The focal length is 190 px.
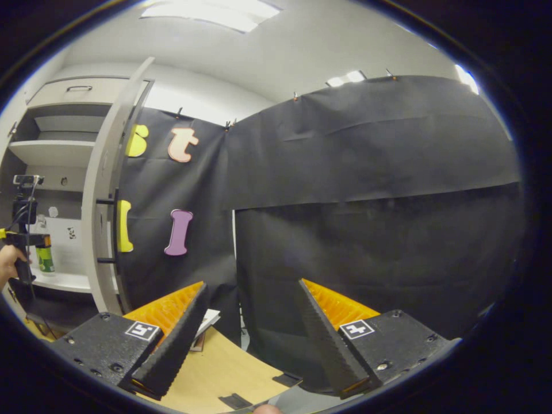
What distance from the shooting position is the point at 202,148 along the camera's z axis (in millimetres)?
1142

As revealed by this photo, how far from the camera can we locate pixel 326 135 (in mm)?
760

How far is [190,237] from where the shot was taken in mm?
1058

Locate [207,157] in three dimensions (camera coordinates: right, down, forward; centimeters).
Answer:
(-46.1, -39.1, 116.2)

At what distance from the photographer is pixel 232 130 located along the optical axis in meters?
1.224

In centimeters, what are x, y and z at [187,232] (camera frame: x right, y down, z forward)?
(-55.3, 18.0, 104.9)

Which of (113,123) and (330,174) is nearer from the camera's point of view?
(113,123)

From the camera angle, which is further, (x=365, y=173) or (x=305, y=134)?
(x=305, y=134)

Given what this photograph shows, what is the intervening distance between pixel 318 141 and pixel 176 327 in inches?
34.05

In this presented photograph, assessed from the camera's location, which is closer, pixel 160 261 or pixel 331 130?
pixel 331 130

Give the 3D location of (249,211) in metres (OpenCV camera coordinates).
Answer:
(-0.146, 0.031, 1.018)

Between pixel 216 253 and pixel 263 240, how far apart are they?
1.405 feet

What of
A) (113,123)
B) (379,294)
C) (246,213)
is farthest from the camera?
(246,213)

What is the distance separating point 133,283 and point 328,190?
1.180 meters

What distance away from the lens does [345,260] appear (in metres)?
0.714

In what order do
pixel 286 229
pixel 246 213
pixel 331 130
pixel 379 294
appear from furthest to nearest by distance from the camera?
1. pixel 246 213
2. pixel 286 229
3. pixel 331 130
4. pixel 379 294

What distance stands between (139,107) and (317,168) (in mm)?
741

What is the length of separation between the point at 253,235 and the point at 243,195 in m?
0.280

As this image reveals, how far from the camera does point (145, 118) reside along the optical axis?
2.625 feet

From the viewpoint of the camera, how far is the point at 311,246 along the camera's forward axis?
80.2 centimetres

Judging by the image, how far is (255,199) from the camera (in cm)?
100.5

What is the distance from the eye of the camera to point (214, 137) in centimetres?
121.7

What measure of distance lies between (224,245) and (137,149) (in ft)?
2.974
